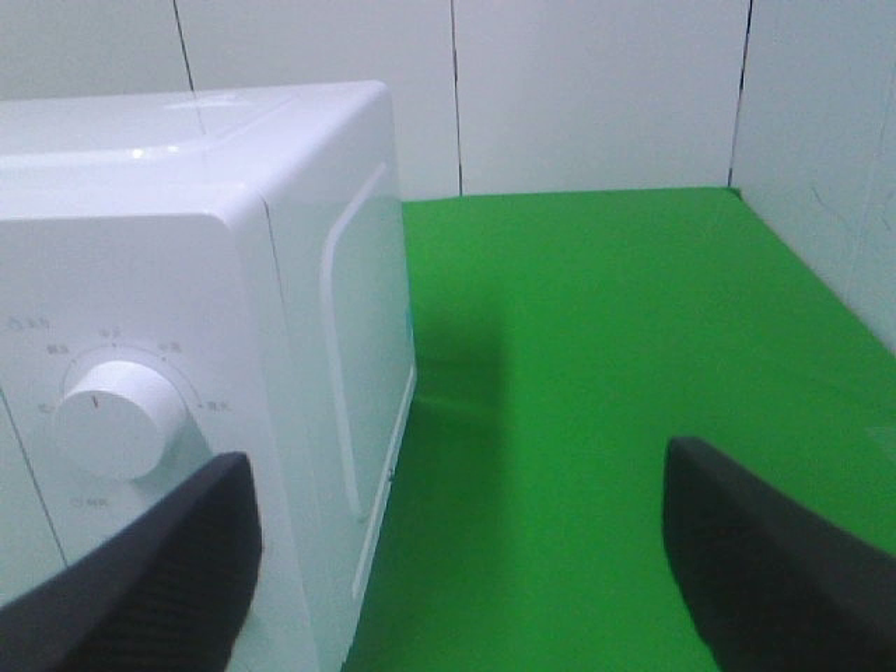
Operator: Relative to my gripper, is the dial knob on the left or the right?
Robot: left
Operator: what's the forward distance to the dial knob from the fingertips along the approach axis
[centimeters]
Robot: 9.8
